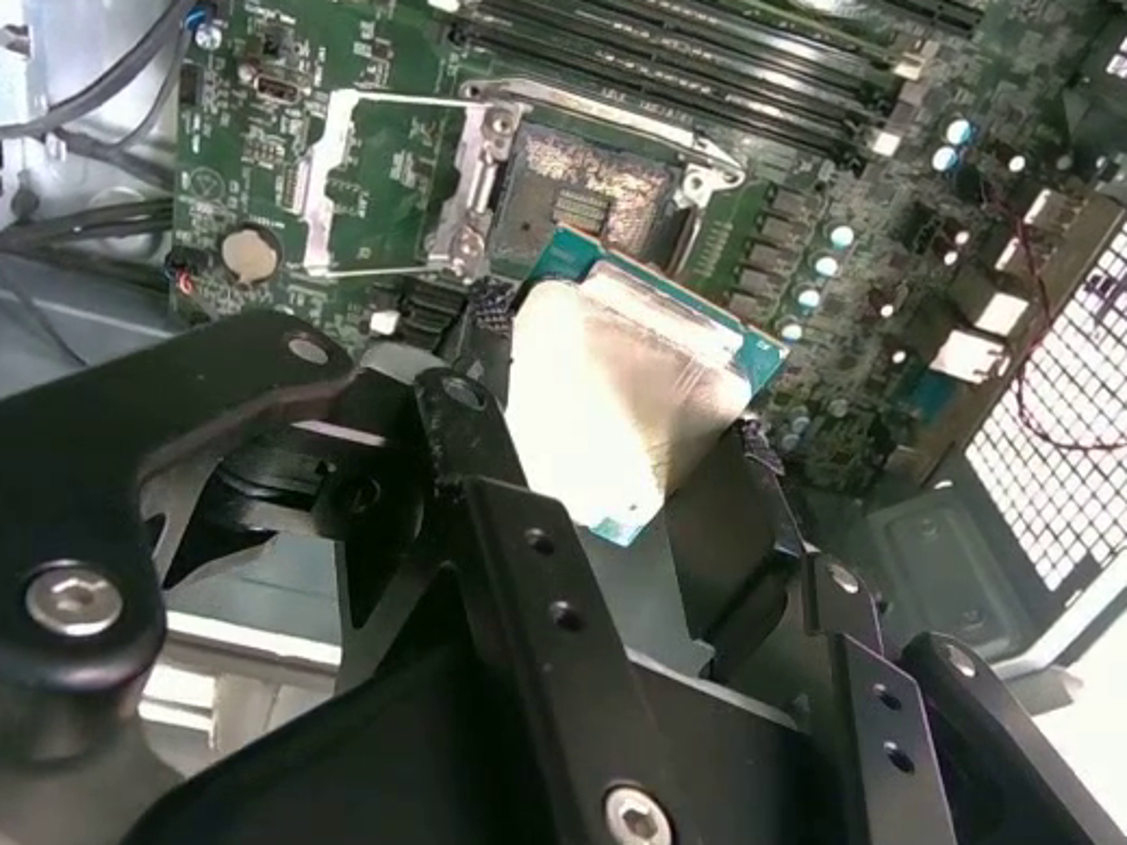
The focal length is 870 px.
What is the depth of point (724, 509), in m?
0.137
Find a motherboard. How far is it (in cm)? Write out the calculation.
Pixel: (811, 127)
Edge pixels: (180, 158), (1070, 223)
Apparent size = sqrt((1070 - 180)^2 + (223 - 158)^2) = 892 px
Actual size ≈ 31.1 cm
Distance from the camera = focal length * actual size / apparent size = 870 * 31.1 / 892 = 30.3 cm
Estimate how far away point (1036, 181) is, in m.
0.294
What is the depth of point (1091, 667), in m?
0.252
